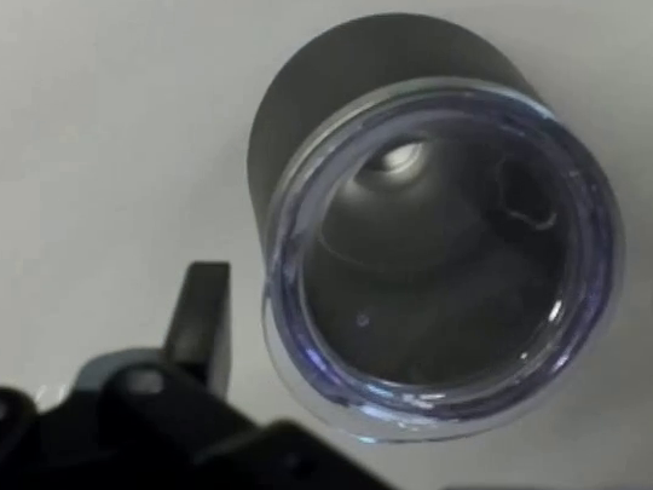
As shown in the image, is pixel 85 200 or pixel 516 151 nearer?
pixel 516 151

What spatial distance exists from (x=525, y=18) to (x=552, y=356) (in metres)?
0.14

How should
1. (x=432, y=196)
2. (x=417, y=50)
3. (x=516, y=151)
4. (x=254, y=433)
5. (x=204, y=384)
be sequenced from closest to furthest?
(x=254, y=433), (x=204, y=384), (x=516, y=151), (x=417, y=50), (x=432, y=196)

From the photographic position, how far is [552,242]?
209 millimetres

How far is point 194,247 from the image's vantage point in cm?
31.8

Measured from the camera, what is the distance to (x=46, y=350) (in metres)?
0.33

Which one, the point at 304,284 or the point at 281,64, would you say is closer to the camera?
the point at 304,284

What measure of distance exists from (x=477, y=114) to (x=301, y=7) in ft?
0.40

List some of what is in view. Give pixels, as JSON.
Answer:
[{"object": "black thermos", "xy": [352, 68]}]

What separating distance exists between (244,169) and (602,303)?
145 millimetres

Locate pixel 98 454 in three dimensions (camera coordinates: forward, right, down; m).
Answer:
(0.112, -0.029, 0.026)

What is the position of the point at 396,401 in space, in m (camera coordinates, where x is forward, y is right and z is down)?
(0.208, 0.016, 0.036)

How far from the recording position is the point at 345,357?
0.21m

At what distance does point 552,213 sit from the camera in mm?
201

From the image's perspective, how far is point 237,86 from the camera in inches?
11.69

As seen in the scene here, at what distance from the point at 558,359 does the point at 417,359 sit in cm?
3.4

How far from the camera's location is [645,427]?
1.180 ft

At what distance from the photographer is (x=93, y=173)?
0.31 m
